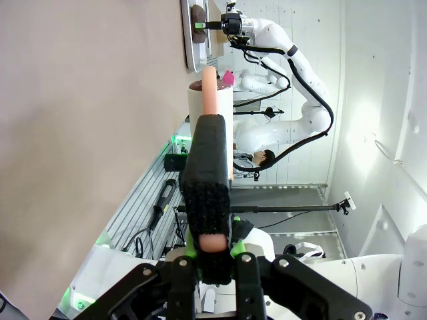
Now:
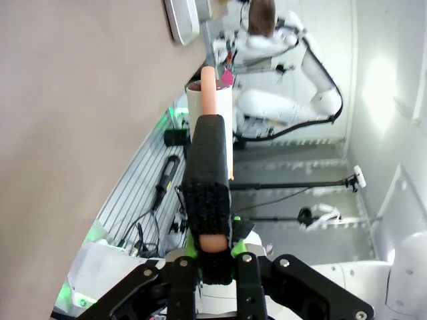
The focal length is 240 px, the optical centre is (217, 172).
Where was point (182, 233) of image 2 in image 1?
hidden
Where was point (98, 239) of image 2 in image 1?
[102, 243]
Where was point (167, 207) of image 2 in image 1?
[161, 230]
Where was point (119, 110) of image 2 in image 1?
[144, 116]
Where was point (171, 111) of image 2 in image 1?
[173, 137]
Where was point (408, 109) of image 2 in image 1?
[391, 151]
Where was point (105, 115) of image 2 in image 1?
[135, 116]
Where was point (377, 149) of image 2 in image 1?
[359, 192]
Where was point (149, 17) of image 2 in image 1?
[171, 42]
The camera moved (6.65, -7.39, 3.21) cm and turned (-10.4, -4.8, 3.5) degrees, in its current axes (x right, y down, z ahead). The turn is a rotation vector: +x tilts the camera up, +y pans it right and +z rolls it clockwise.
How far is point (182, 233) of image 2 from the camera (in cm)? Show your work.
Match in image 1: hidden, so can't triangulate
Depth ≈ 102.2 cm
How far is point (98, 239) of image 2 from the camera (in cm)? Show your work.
Match in image 1: (102, 243)
Lens distortion: too large to triangulate
Depth ≈ 52.1 cm
